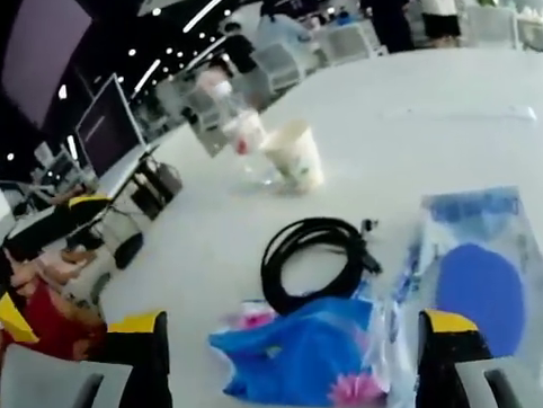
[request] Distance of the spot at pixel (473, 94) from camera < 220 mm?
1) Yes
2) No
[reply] 2) No
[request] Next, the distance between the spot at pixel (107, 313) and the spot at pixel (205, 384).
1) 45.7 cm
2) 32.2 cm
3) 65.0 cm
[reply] 2) 32.2 cm
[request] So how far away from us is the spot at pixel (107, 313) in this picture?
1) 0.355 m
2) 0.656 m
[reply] 1) 0.355 m
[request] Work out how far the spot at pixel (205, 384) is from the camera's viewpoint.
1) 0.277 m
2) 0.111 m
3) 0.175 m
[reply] 3) 0.175 m
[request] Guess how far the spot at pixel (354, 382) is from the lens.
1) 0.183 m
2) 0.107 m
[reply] 2) 0.107 m
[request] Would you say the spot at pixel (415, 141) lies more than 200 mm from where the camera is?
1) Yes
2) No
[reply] 1) Yes
